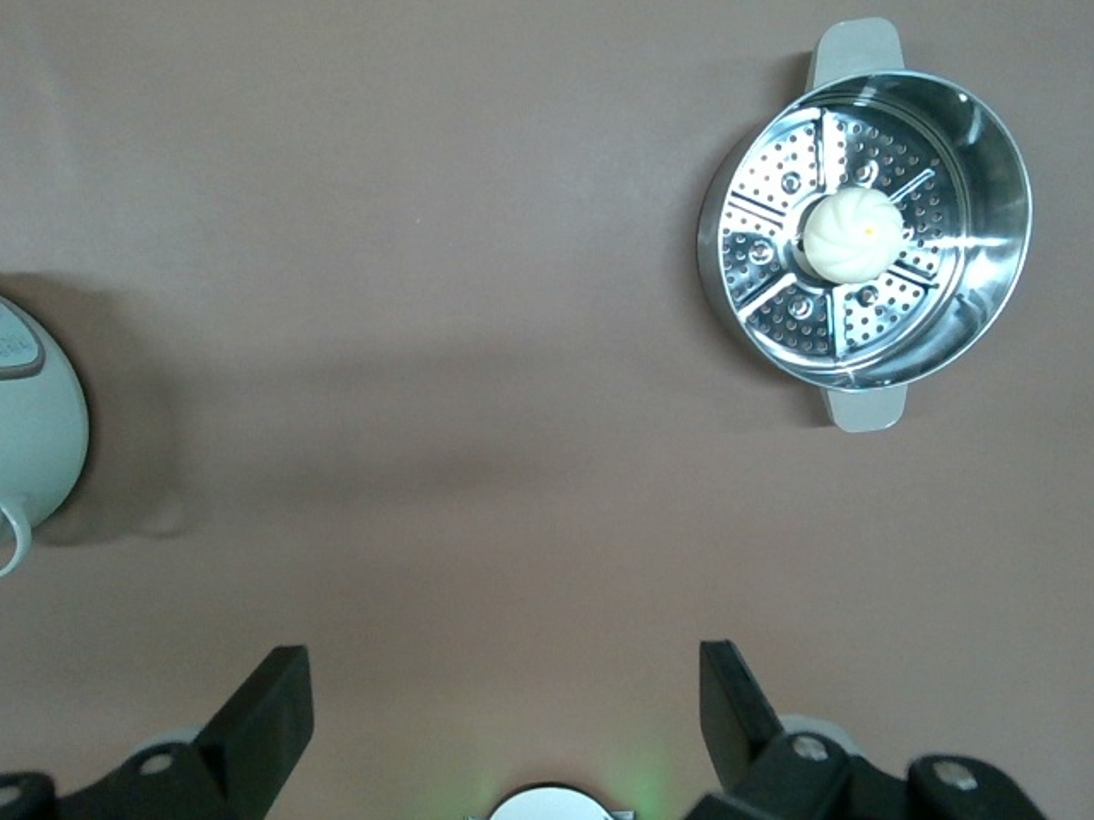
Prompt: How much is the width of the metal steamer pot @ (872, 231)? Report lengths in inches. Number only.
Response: 9.6

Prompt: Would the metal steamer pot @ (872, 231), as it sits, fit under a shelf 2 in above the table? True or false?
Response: False

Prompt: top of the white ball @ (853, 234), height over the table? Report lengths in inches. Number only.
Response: 2.1

